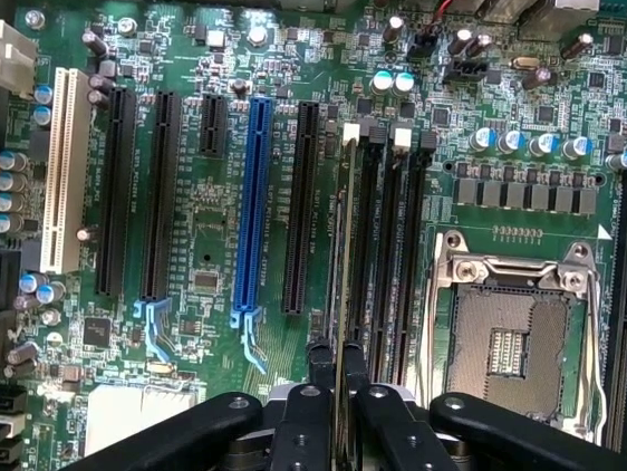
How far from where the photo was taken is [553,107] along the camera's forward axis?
0.193m

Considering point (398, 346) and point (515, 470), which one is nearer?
point (515, 470)

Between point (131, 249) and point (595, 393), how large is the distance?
212mm

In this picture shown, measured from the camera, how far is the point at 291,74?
0.191 metres

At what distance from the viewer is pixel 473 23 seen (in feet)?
0.626

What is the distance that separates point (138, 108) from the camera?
7.49 inches

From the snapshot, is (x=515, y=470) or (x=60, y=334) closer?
(x=515, y=470)

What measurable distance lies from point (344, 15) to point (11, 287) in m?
0.188

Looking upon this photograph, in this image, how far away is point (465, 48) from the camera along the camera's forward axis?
188 millimetres

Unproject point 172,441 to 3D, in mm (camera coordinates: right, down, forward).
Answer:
(-28, 41, 87)

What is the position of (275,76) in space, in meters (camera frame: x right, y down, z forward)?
(-0.017, -0.070, 0.191)

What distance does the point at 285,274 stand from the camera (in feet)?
0.615

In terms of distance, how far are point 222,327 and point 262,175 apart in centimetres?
6.9

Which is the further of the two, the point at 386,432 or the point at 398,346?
the point at 398,346

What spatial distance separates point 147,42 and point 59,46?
4.0 cm

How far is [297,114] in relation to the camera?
19.2 cm

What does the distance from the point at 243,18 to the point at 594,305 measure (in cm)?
19.5

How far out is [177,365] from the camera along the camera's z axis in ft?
0.633

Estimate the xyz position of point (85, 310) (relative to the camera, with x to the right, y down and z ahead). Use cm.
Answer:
(-10.2, 3.4, 19.2)

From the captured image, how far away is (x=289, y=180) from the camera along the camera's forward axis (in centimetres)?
19.2

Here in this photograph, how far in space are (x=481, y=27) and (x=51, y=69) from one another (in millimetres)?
190
